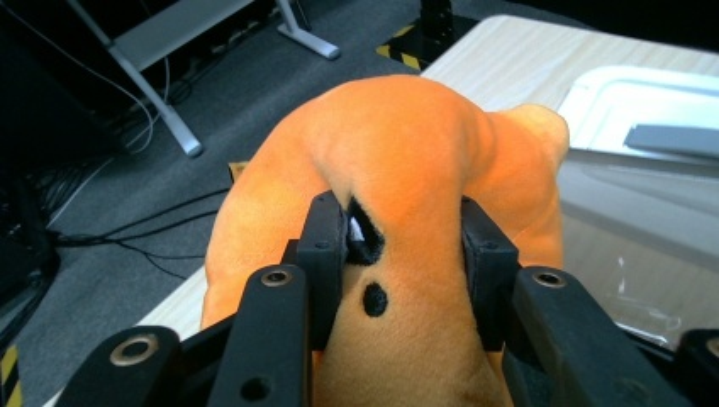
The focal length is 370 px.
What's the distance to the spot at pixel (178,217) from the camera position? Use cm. 133.6
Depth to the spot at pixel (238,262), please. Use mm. 94
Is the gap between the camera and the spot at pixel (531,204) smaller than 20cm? yep
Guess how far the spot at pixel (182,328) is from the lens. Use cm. 31.4
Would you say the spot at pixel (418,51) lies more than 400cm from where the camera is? nope
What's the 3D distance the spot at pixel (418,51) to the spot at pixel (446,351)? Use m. 1.638
